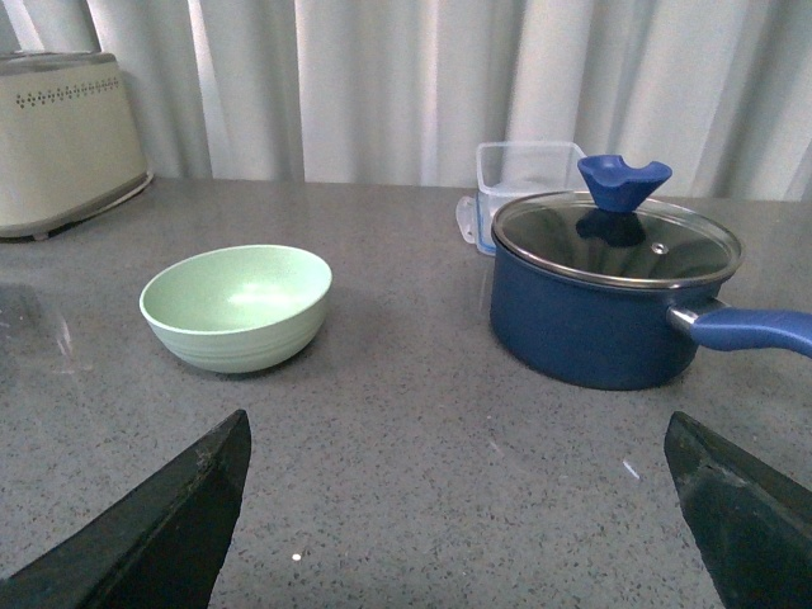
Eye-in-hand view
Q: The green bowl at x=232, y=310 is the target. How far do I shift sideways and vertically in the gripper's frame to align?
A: left 155 mm; down 142 mm
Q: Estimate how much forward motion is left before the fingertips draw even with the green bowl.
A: 290 mm
